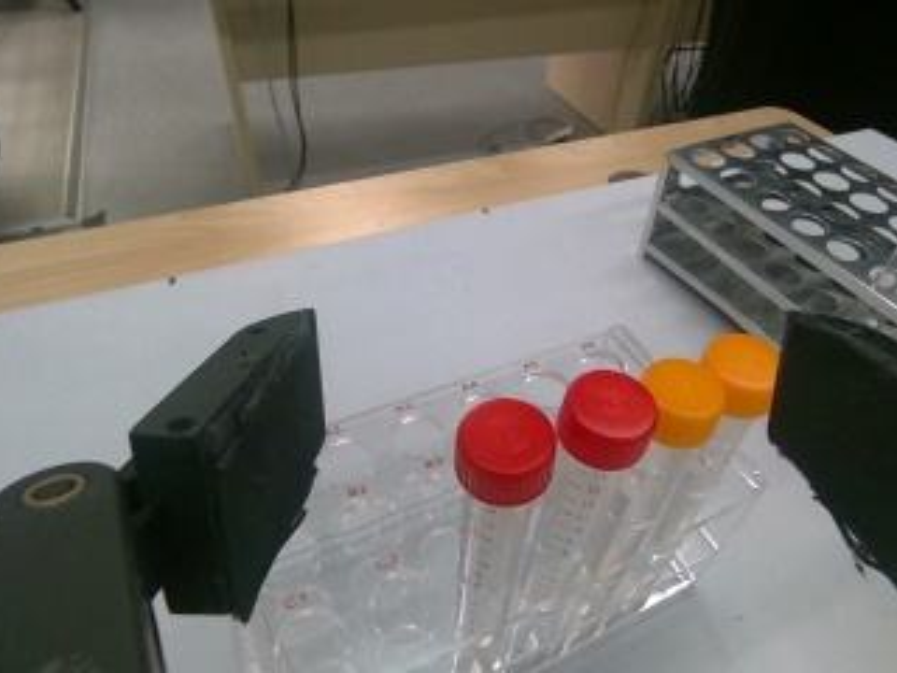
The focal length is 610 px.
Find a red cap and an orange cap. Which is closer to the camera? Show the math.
Red cap: pixel (503, 433), depth ~ 12.5 cm
Orange cap: pixel (685, 385), depth ~ 14.5 cm
Comparison: 12.5 < 14.5
Closer: red cap
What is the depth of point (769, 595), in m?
0.23
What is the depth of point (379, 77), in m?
2.33
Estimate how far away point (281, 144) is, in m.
1.85
